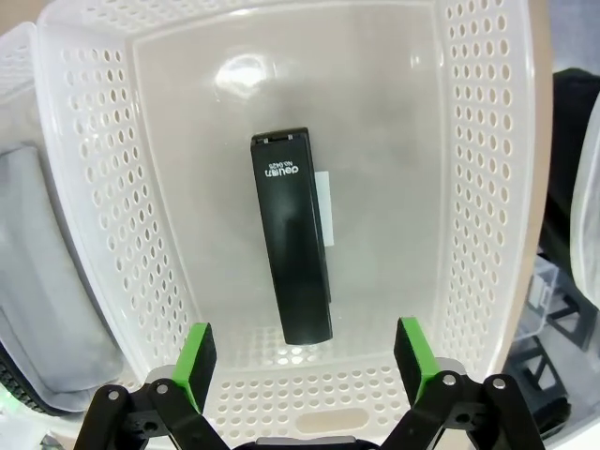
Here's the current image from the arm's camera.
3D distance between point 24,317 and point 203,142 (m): 0.19
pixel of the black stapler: 292,234
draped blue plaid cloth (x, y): Can't see any draped blue plaid cloth
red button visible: False
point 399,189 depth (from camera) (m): 0.21
